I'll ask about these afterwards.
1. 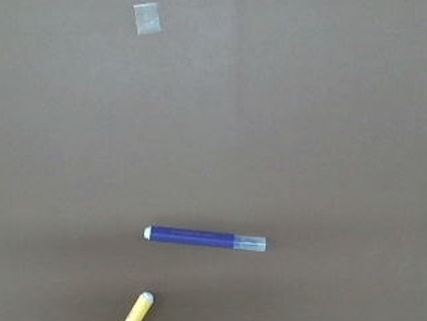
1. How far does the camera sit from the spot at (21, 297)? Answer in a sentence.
Relative to the camera, the spot at (21, 297) sits at a depth of 0.556 m.
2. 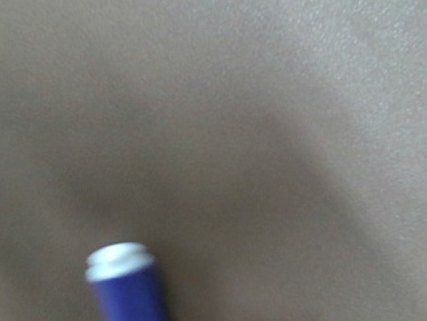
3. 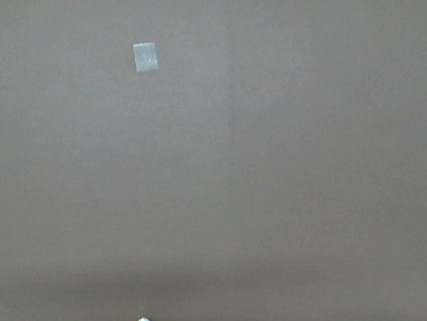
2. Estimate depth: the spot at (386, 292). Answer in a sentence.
As far as I can tell, the spot at (386, 292) is 0.602 m from the camera.
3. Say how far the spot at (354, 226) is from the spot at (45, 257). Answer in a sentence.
A straight line from the spot at (354, 226) to the spot at (45, 257) would be 0.352 m long.
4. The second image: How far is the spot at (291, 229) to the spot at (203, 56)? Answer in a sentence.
The real-world distance between the spot at (291, 229) and the spot at (203, 56) is approximately 0.051 m.
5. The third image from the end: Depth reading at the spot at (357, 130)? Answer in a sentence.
In camera coordinates, the spot at (357, 130) has a depth of 0.563 m.
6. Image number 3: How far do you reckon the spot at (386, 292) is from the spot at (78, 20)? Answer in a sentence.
As the crow flies, the spot at (386, 292) to the spot at (78, 20) is 0.464 m.
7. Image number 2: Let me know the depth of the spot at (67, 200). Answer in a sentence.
Relative to the camera, the spot at (67, 200) sits at a depth of 0.143 m.
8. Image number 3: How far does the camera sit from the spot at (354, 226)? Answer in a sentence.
In camera coordinates, the spot at (354, 226) has a depth of 0.597 m.
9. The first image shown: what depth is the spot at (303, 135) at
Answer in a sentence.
The spot at (303, 135) appears at a camera distance of 0.560 m.
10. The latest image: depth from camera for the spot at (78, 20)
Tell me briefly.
The depth at the spot at (78, 20) is 0.565 m.
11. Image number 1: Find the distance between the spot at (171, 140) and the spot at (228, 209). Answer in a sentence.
The spot at (171, 140) and the spot at (228, 209) are 0.097 m apart.
